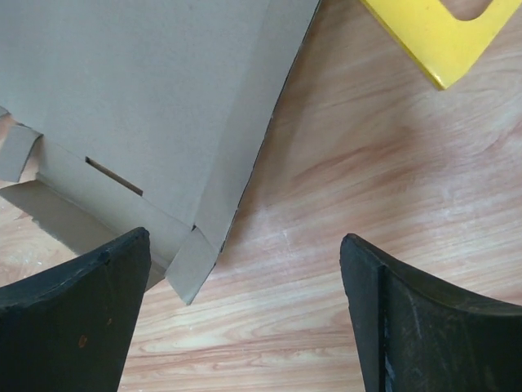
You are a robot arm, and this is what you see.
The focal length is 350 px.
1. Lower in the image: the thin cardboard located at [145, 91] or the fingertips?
In the image, the fingertips appear lower than the thin cardboard located at [145, 91].
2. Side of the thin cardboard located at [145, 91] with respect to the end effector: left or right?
Left, judging by the image.
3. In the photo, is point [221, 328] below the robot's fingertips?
Yes.
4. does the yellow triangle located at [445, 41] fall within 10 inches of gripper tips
Yes
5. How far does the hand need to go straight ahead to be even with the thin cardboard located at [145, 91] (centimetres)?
About 10.0 centimetres along the axis.
